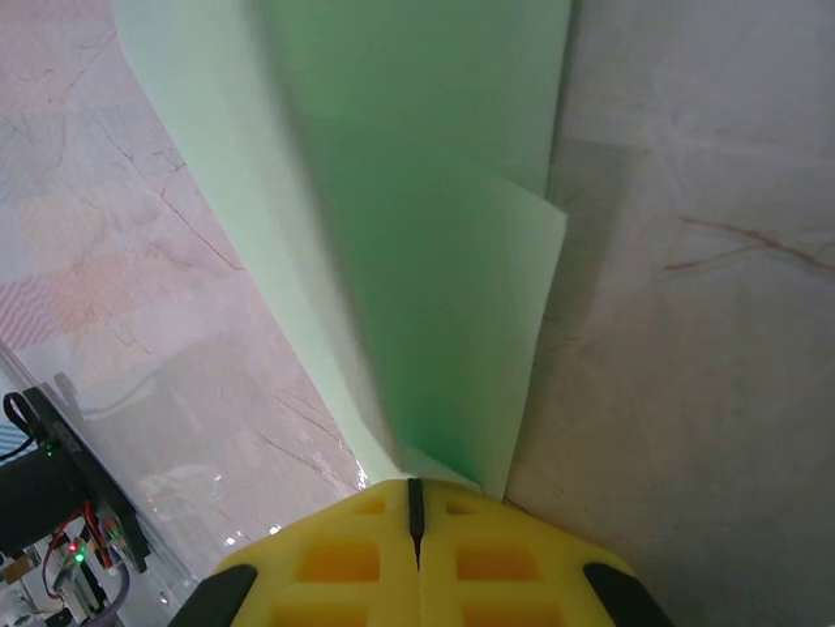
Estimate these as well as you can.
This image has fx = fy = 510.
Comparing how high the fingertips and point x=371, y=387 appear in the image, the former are lower.
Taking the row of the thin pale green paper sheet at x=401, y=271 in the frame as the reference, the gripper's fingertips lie below it.
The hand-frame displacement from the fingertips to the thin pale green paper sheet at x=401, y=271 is 0.00 m to the left, 0.04 m up and 0.00 m forward.
